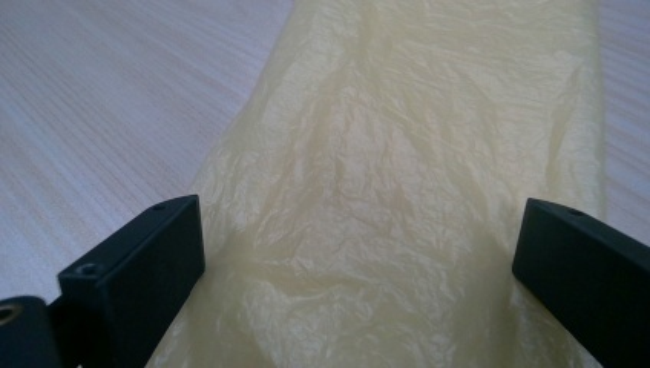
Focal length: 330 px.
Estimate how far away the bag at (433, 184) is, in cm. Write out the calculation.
Physical span: about 13.6 cm
Edge pixels: (195, 184), (603, 184)
Apparent span = 603 - 195 = 408 px
Distance from the camera = focal length * physical span / apparent span = 330 * 13.6 / 408 = 11.0 cm
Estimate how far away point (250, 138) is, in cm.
11.7
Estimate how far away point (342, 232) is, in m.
0.104
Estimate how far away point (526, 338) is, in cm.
9.1
